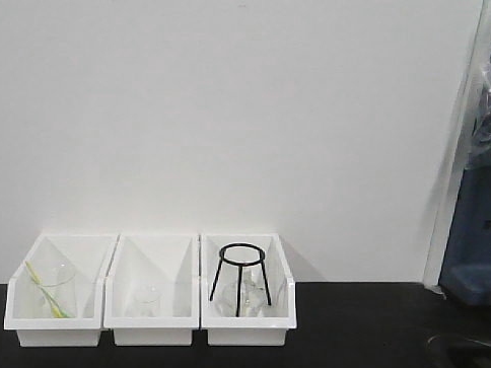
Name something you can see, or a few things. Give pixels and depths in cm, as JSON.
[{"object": "small clear glass beaker", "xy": [147, 296], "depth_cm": 97.2}, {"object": "clear glass flask", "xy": [253, 305], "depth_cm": 91.0}, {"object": "grey pegboard drying rack", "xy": [482, 264], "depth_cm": 98.4}, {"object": "clear beaker with yellow stick", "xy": [58, 290], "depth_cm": 98.9}]
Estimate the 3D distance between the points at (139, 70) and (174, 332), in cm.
45.2
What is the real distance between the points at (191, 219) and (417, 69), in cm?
48.4
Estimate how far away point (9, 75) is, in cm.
87.2
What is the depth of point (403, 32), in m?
0.842
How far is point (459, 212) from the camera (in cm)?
94.2
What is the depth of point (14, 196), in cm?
96.0
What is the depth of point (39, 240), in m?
0.985
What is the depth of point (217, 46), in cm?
84.8
